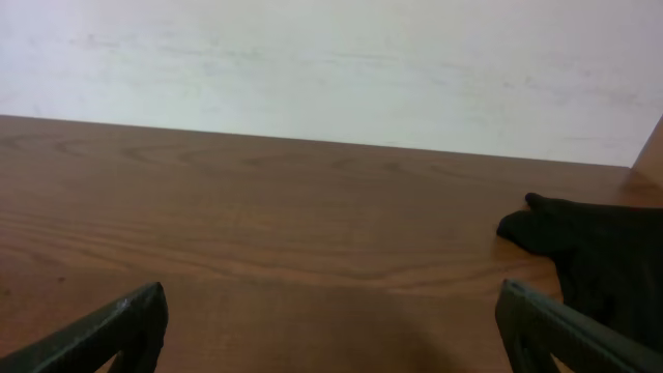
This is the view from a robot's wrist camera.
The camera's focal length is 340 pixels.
Exercise: find the lateral displacement from the fingertips to the black fabric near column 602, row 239. (Unit: cm) Return JSON. Use signs: + is right. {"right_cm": 31.5}
What's the approach-axis offset to the black fabric from the fingertips (cm)? Return JSON. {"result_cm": 25.4}
